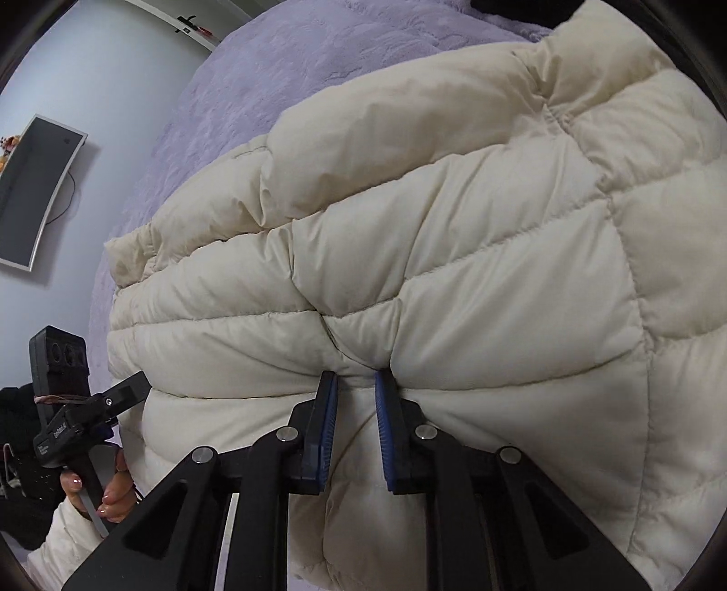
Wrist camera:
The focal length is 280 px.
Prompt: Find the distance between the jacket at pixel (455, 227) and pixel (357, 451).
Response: 0.086 m.

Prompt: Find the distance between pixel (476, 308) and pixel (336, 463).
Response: 0.078 m.

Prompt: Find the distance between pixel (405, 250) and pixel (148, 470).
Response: 0.209 m.

